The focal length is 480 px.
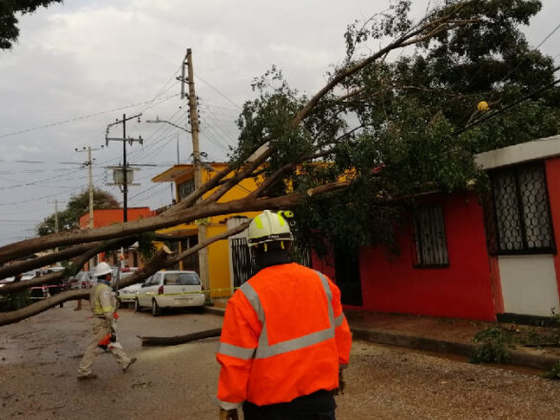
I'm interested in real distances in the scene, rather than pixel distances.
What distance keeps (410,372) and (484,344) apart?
1280 mm

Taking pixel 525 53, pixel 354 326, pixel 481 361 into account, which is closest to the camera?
pixel 481 361

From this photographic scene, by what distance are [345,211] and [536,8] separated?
1070cm

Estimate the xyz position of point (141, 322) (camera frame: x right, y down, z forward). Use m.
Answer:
(-4.27, 3.47, 15.00)

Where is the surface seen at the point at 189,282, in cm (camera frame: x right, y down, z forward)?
(-316, 255, 1702)

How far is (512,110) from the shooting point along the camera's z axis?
9139 mm

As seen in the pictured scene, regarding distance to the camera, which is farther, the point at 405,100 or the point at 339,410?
the point at 405,100

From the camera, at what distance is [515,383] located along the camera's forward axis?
5.56m

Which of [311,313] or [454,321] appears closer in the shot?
[311,313]

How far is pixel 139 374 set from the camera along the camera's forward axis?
25.7 ft

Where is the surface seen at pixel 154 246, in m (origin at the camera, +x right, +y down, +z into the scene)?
(-2.16, 0.63, 8.37)

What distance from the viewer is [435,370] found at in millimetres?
6572

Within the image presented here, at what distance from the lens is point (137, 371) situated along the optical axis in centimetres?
814

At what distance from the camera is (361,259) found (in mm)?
12158

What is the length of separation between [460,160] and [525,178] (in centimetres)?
123

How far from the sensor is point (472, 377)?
601cm

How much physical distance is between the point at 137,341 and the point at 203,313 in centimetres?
593

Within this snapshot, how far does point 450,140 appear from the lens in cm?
826

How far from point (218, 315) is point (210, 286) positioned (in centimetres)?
467

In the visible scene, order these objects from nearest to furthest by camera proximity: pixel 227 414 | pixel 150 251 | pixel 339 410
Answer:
pixel 227 414 → pixel 339 410 → pixel 150 251

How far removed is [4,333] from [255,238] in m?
16.2

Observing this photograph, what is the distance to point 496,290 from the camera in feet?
28.7

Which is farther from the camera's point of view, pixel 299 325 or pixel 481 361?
pixel 481 361
